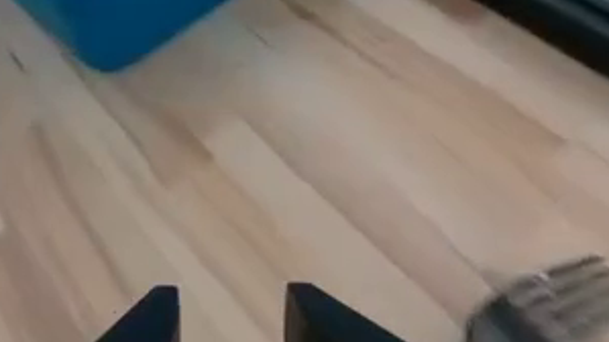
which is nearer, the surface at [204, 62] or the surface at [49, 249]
The surface at [49, 249]

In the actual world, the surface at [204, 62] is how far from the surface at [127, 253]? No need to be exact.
5 in

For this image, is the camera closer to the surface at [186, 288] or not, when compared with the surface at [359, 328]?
No

